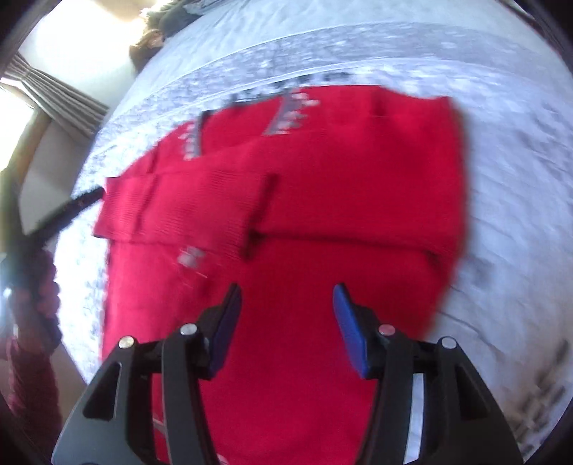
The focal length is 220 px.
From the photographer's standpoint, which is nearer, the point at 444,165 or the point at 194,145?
the point at 444,165

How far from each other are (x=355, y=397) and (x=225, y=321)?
4.24 inches

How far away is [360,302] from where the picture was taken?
138 millimetres

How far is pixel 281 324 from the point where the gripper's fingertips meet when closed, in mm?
37

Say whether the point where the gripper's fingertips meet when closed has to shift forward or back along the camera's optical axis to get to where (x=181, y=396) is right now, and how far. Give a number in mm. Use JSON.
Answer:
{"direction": "back", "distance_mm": 86}

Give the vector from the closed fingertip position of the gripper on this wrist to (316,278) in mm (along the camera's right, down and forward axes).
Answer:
(20, -6, 24)

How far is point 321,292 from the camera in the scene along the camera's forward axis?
14.8 centimetres

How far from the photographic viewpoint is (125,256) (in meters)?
0.270

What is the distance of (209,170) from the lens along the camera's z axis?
240 mm

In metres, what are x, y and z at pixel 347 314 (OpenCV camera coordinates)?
(0.027, 0.035, 0.091)

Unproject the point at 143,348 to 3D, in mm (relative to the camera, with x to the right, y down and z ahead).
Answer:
(-56, 44, 64)

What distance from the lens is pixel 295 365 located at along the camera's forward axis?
137mm

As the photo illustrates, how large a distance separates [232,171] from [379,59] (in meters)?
0.243

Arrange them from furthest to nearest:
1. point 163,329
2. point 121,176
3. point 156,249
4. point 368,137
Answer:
point 121,176
point 156,249
point 163,329
point 368,137

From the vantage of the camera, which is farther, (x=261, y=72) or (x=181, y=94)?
(x=181, y=94)

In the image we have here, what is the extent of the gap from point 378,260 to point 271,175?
120mm

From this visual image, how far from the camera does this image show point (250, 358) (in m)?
0.152

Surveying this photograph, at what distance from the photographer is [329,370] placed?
0.419ft

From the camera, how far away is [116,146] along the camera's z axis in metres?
0.442

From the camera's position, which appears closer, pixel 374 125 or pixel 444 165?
pixel 444 165

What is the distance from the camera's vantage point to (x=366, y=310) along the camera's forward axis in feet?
0.291

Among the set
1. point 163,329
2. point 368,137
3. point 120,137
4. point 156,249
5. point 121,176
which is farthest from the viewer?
point 120,137

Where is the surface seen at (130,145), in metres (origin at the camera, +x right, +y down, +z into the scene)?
(-0.376, -0.217, 0.398)

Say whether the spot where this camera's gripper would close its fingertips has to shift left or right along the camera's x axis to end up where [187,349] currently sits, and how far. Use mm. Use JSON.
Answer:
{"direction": "left", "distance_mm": 36}

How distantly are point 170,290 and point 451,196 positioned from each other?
10.92 inches

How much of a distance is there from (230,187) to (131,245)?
0.196m

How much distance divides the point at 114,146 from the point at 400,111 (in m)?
0.678
